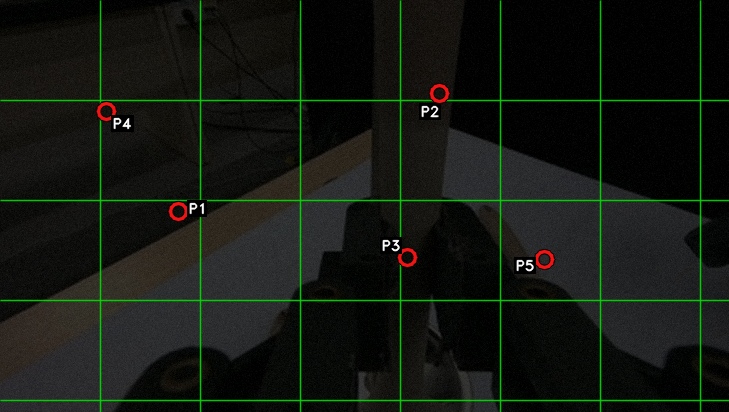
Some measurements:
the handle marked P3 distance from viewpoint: 0.098m.
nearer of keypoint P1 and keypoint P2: Keypoint P2.
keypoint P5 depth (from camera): 0.440m.
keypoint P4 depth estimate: 1.434m.
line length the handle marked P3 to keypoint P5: 0.394m.
